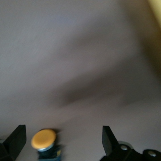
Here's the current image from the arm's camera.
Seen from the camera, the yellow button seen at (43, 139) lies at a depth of nine inches.
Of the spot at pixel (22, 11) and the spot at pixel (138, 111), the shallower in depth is the spot at pixel (22, 11).
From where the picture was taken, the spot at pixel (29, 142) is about ten inches away.
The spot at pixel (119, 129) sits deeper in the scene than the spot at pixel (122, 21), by two inches.
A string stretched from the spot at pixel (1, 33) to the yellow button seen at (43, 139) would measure seven inches.
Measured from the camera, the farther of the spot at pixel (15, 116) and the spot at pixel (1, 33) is the spot at pixel (15, 116).
